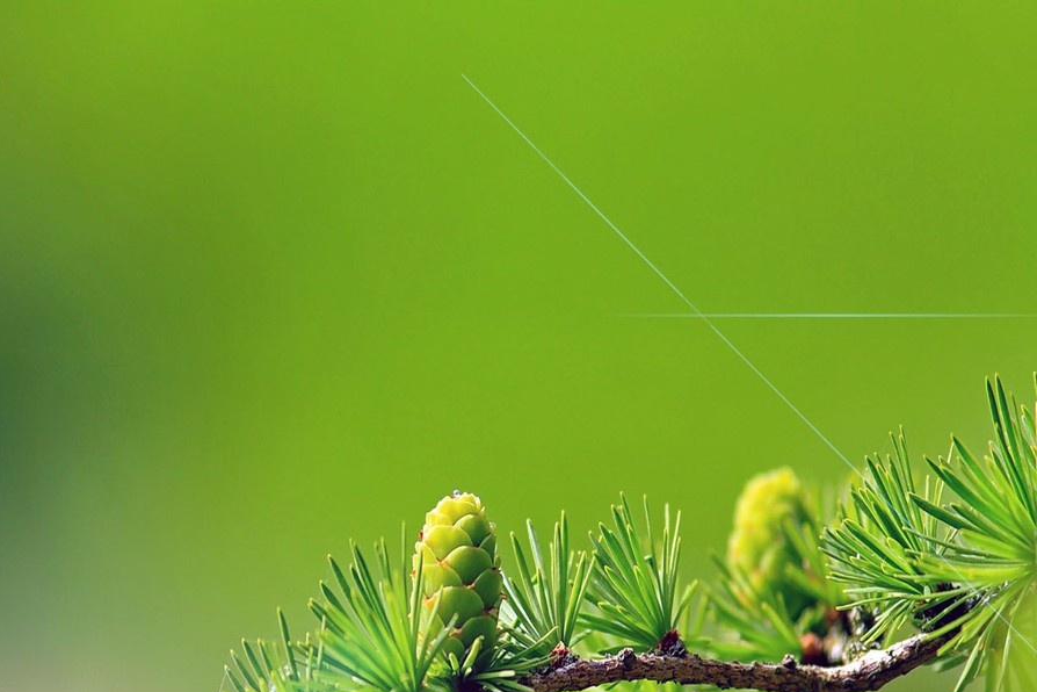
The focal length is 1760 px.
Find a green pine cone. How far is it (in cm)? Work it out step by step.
Position in the image: (459, 577)
Endpoints: (455, 494), (475, 667)
Apparent size = √((475 - 455)² + (667 - 494)²) = 174 px
Real size ≈ 2.9 cm
Distance = focal length × real size / apparent size = 1760 × 2.9 / 174 = 29.3 cm
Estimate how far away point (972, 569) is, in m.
0.285
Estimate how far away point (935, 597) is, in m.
0.289
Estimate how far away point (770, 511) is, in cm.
38.9
